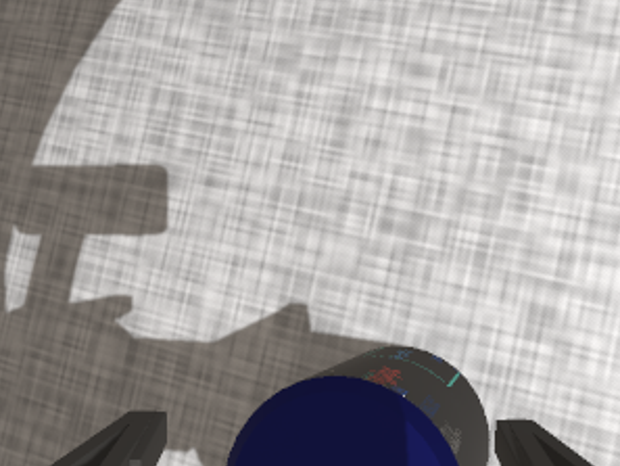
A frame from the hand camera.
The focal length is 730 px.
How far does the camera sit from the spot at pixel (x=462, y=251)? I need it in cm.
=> 31.5 centimetres
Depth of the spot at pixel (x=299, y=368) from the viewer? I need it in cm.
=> 33.3 centimetres
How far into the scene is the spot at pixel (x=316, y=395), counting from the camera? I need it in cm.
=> 21.7 centimetres
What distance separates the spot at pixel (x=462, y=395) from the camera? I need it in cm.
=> 27.4 centimetres
